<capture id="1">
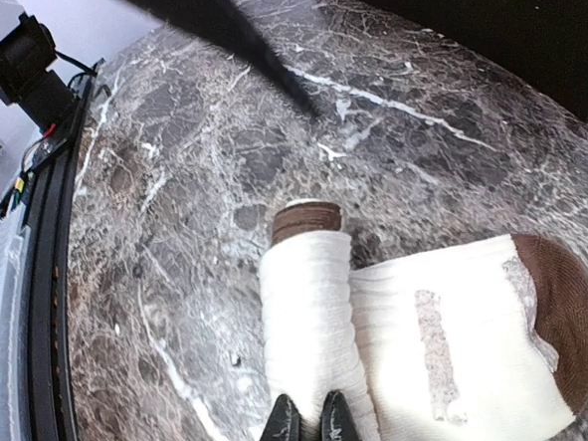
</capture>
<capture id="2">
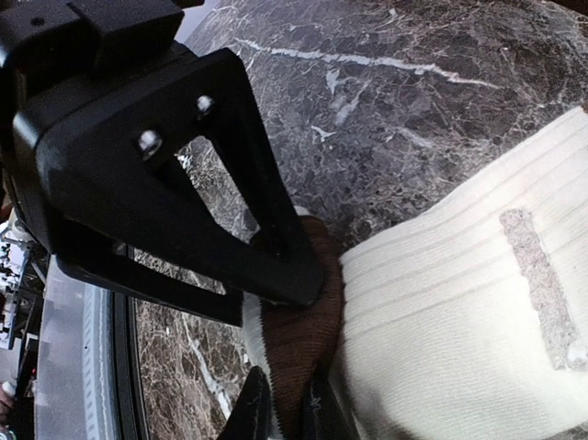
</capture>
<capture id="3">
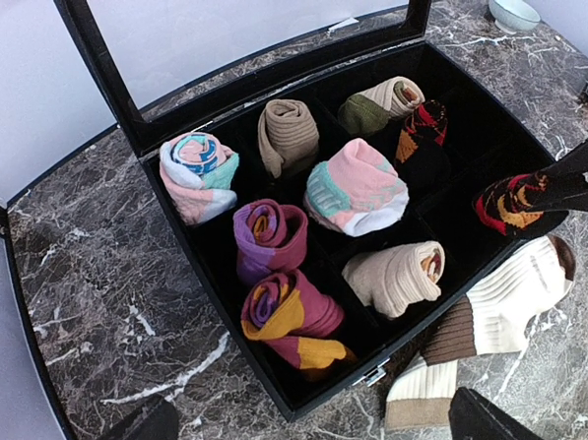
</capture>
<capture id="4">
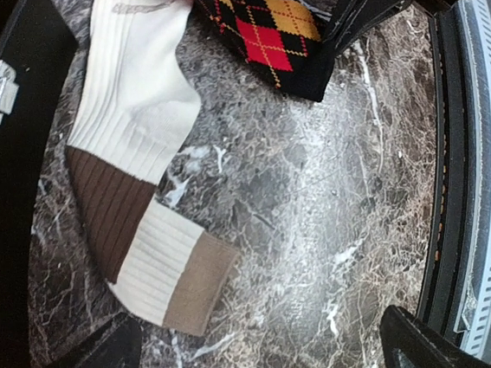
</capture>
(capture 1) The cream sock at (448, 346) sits 0.047 metres from the gripper's fingertips.
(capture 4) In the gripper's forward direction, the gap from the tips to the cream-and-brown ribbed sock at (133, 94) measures 0.108 metres.
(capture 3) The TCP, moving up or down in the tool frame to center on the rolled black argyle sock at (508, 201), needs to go 0.026 metres up.
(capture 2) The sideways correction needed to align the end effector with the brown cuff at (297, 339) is 0.003 metres to the right.
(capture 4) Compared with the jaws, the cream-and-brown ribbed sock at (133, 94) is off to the left.
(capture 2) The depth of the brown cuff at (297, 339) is 0.087 metres.
